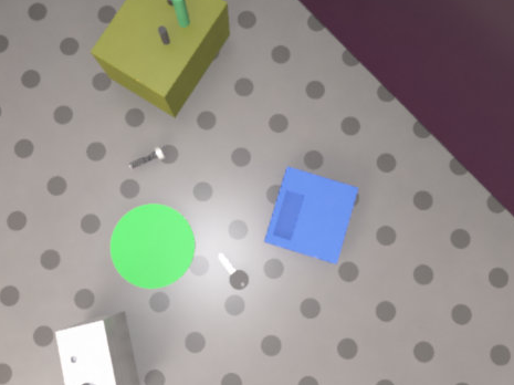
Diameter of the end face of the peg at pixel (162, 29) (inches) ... 0.3 inches
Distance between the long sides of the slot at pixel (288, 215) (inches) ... 0.8 inches
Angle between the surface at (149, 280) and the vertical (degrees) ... 90 degrees
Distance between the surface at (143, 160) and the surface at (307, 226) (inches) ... 7.4 inches
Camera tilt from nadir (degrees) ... 8 degrees
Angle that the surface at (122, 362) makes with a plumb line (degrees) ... 0 degrees
